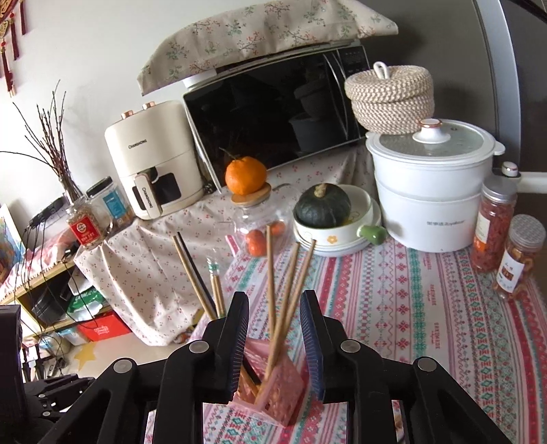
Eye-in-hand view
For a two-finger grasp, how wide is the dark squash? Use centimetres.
10.4
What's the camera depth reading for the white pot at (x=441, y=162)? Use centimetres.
27.1
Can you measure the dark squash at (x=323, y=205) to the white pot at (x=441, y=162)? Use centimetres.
21.6
